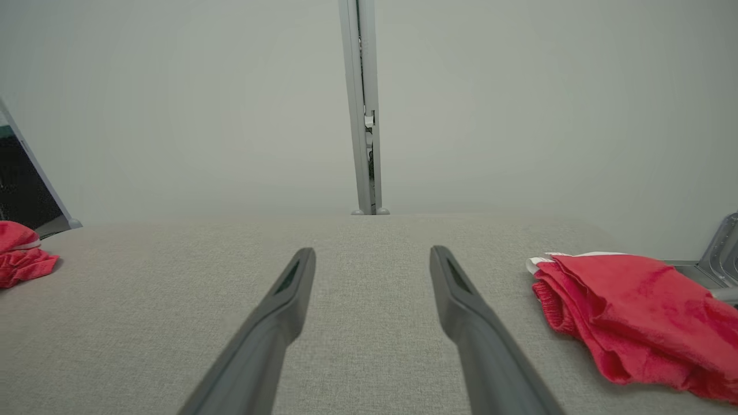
(1) What depth would a depth sensor at the camera report for point column 376, row 347?
[A] 10 inches
[B] 46 inches
[C] 22 inches
Solution: [A]
(2) Range to point column 450, row 306?
[A] 2 inches
[B] 3 inches
[C] 1 inch
[D] 6 inches
Solution: [B]
(3) Which one is less deep in the scene, point column 487, row 264 or the folded red cloth at column 634, row 312?
[A] the folded red cloth at column 634, row 312
[B] point column 487, row 264
Solution: [A]
